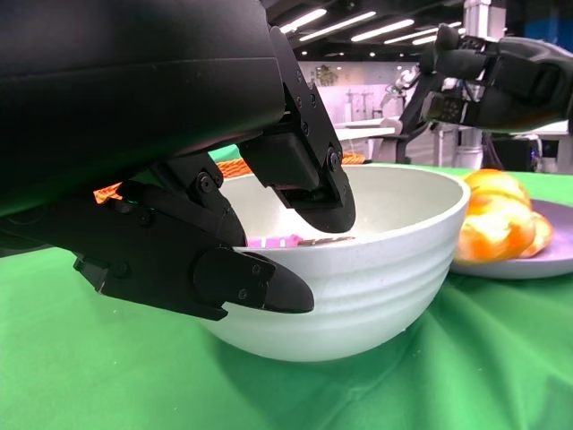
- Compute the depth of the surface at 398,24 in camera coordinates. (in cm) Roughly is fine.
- 608 centimetres, roughly.
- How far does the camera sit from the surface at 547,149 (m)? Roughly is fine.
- Around 2.95 metres.
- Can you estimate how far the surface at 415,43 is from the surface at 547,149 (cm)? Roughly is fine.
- That's roughly 412 centimetres.
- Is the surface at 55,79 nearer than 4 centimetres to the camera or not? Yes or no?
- No.
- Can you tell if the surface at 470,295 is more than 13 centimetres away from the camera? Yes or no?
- Yes.
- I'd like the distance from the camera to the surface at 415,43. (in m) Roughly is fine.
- Depth: 6.21 metres.
